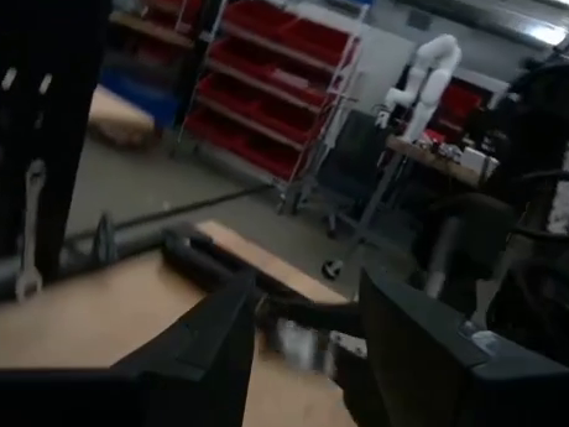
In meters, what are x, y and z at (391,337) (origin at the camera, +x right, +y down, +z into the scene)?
(0.023, 0.026, 0.085)

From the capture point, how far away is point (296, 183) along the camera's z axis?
139.96 inches

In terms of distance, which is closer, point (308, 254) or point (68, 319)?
point (68, 319)

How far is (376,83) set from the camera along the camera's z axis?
11.830 feet

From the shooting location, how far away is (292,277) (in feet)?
2.249

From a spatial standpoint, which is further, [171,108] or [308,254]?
[171,108]

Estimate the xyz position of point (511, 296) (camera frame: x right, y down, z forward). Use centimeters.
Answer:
(14.5, 5.3, 25.9)

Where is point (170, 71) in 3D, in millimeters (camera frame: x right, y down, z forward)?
(-1058, -1311, 3666)

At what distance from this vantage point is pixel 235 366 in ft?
0.249

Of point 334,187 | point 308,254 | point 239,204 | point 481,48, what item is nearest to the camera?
point 308,254

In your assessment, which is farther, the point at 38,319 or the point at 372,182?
the point at 372,182

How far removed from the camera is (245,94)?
352.5 cm

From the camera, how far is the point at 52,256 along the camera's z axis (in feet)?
1.405

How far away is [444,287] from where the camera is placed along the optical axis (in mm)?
218

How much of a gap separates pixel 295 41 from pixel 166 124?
4.103 feet

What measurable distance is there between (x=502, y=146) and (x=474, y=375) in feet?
1.351

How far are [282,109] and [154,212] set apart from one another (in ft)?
5.062

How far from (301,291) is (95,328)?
329 millimetres

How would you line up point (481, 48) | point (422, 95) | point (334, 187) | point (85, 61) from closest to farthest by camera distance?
point (85, 61), point (422, 95), point (334, 187), point (481, 48)

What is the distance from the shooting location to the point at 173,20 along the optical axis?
372.8 cm

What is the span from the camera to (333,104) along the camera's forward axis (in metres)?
3.395

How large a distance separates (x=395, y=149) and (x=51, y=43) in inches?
88.21

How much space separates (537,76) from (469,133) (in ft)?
12.019
